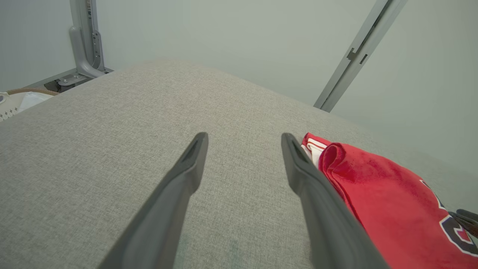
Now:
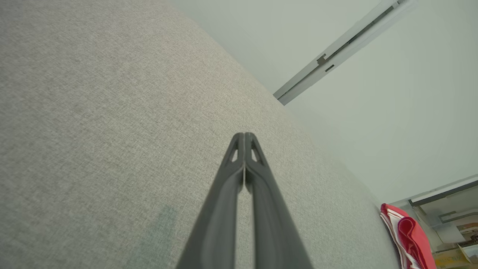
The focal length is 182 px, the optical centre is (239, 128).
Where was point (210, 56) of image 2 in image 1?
[245, 94]
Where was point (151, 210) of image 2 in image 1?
[239, 240]
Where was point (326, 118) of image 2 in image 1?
[381, 108]
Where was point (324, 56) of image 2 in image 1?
[353, 51]
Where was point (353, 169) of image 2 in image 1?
[439, 153]
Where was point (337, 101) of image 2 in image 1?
[387, 87]
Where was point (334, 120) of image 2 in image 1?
[392, 108]
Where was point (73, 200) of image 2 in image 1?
[180, 242]
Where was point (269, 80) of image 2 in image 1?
[305, 93]
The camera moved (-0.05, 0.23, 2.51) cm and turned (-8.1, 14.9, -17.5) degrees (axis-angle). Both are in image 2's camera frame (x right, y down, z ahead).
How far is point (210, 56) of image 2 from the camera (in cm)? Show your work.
Same point in image 1: (245, 94)
Lens distortion: small
With the camera's turn undone = (245, 94) rotated by (8.1, -14.9, 17.5) degrees = (212, 62)
Parallax in y = 62 − 56 = 6 px, too small to triangulate
Depth by eye ≈ 32.9 cm
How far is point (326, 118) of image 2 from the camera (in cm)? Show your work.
Same point in image 1: (381, 108)
Lens distortion: small
With the camera's turn undone = (381, 108) rotated by (8.1, -14.9, 17.5) degrees = (321, 118)
Parallax in x = 321 − 326 = -5 px, too small to triangulate
Depth by eye ≈ 79.4 cm
